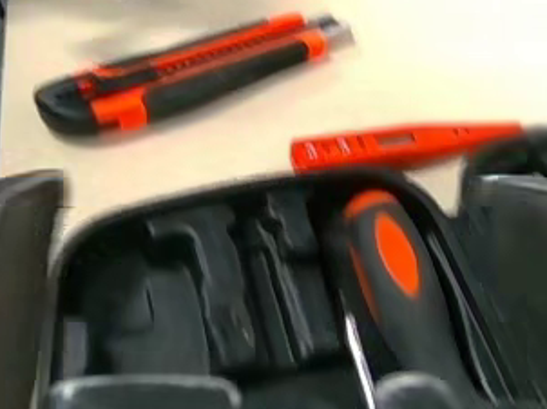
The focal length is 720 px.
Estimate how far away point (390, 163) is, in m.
0.300
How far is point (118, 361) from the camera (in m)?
0.243
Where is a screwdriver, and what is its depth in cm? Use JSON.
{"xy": [395, 272], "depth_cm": 23.9}
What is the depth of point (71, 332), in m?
0.233
